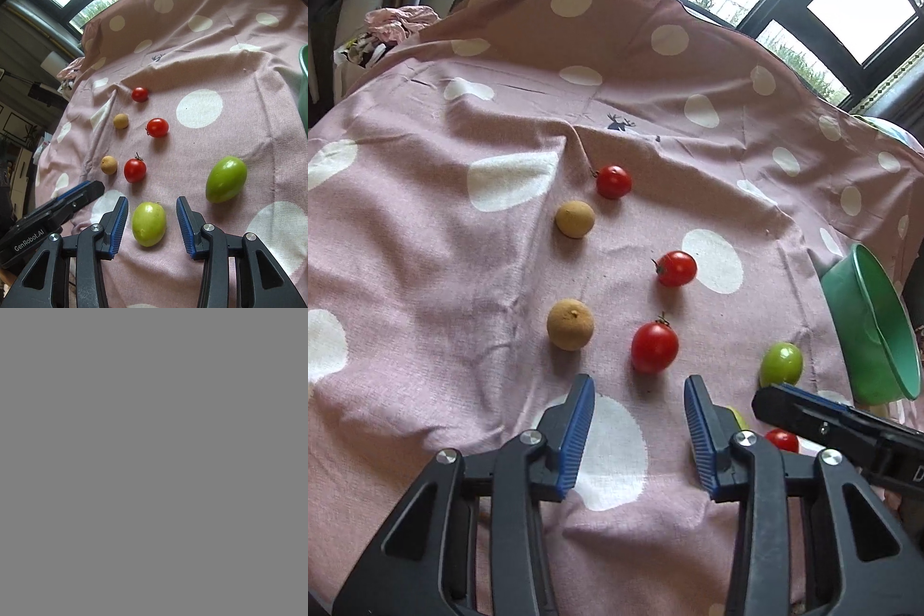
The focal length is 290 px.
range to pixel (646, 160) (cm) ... 24.0
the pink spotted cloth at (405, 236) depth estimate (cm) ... 14.2
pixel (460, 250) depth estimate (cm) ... 15.2
